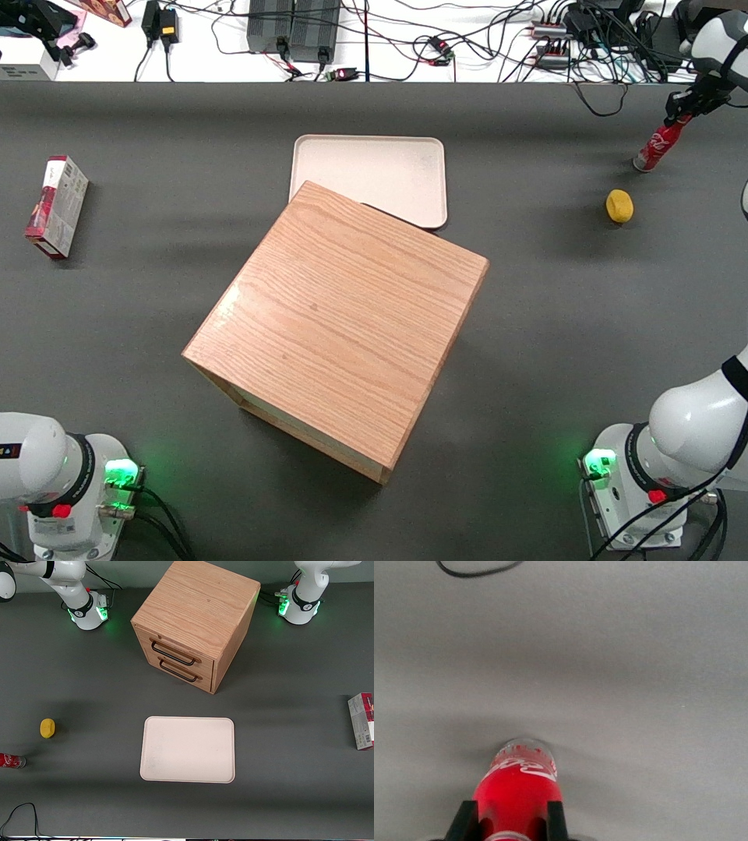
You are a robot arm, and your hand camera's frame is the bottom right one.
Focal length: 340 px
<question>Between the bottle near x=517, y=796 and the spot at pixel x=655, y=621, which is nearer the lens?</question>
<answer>The bottle near x=517, y=796 is the nearer one.</answer>
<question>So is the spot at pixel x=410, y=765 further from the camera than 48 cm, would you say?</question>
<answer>Nope.</answer>
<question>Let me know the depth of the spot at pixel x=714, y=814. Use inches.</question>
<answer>Approximately 11.8 in.</answer>
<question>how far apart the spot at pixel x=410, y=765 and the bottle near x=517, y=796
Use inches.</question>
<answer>I'd say 6.4 in.</answer>
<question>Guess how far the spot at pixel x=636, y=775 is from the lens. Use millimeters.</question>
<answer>Around 293 mm.</answer>
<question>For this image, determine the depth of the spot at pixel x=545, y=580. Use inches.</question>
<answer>It's 10.9 in away.</answer>
